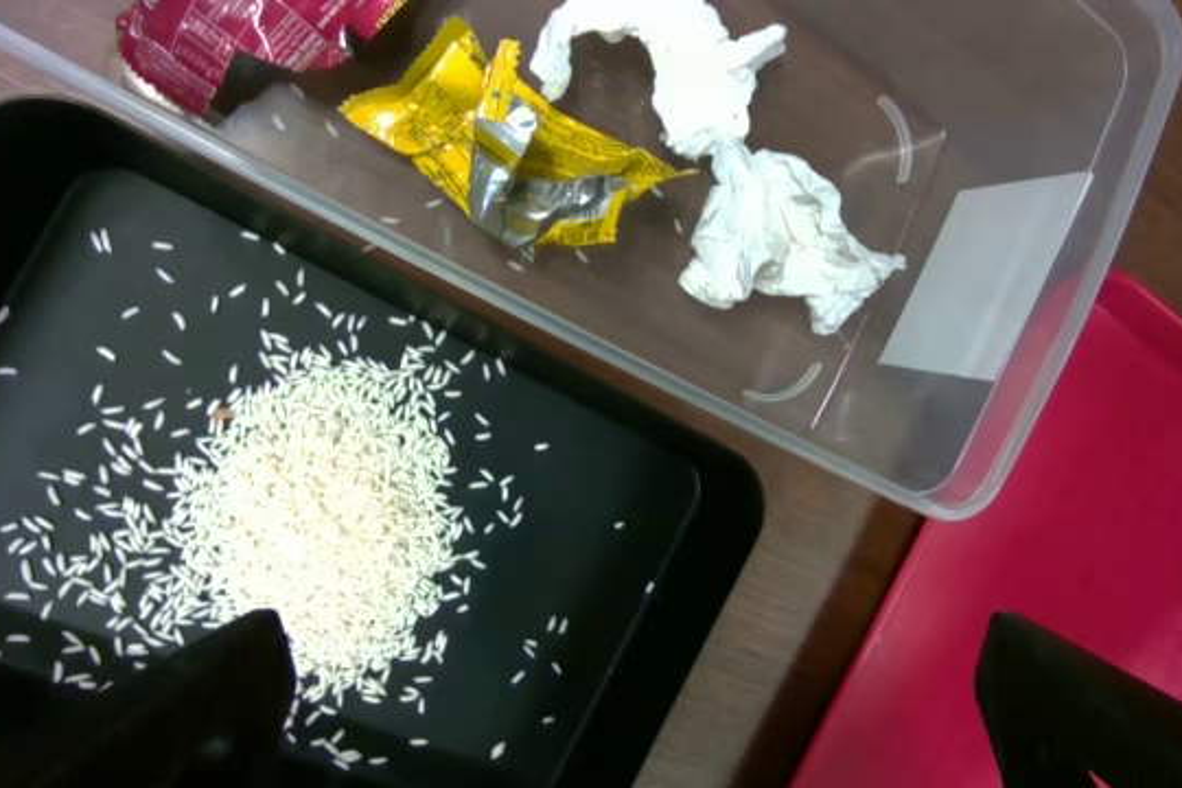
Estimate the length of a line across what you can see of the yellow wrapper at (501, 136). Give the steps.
Physical size ≈ 9.0 cm
Endpoints: (412, 66), (617, 228)
Apparent size = sqrt((617 - 412)^2 + (228 - 66)^2) = 261 px
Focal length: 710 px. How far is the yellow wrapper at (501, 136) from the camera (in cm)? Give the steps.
Distance from the camera = focal length * physical size / apparent size = 710 * 9.0 / 261 = 24.5 cm
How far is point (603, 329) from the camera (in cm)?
28.1
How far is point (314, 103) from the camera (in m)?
0.244
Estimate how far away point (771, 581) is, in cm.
31.5
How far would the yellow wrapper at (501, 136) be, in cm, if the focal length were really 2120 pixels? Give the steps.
Distance from the camera = focal length * physical size / apparent size = 2120 * 9.0 / 261 = 73.1 cm
